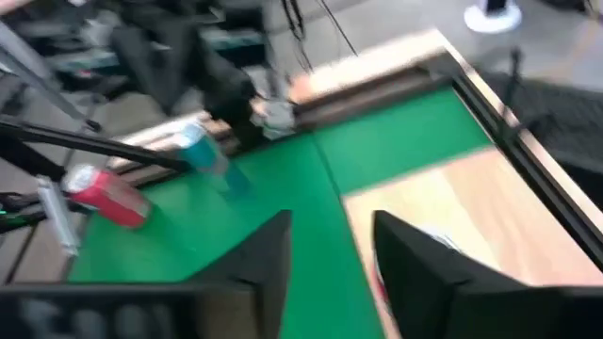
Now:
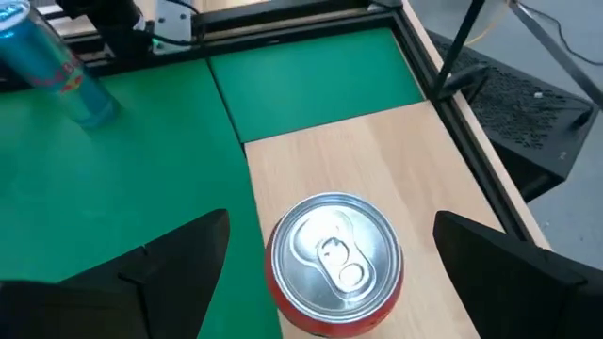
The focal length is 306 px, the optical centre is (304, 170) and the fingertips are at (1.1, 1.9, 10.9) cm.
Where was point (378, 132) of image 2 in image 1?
[453, 180]
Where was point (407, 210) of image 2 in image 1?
[488, 246]
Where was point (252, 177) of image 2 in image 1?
[349, 224]
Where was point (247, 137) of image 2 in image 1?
[343, 191]
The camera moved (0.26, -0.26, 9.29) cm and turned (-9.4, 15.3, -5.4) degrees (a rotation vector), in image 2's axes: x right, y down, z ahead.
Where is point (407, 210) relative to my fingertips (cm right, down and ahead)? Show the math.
Same point in image 1: (488, 246)
Lens distortion: small
Corrected for the turn = (488, 246) rotated by (9.4, -15.3, 5.4) degrees = (382, 200)
Parallax in x = 382 - 407 = -25 px
Pixels from centre = 382 - 304 = 78 px
Depth = (focal length · move right - pixels from centre · move ahead) / parallax = (306 · 0.26 - 78 · 9.29) / (-25) = (79.56 - 724.62) / (-25) = -645.06 / (-25) = 25.8 cm
Right of the camera = (x - centre x) · depth / focal length = (407 - 304) · 25.8 / 306 = 8.7 cm
Down from the camera = (y - centre y) · depth / focal length = (210 - 170) · 25.8 / 306 = 3.4 cm
Offset = (right, down, depth) - fingertips = (8.7, 3.4, 25.8) - (1.1, 1.9, 10.9) = (7.6, 1.5, 14.9) cm
Between the fingers? no
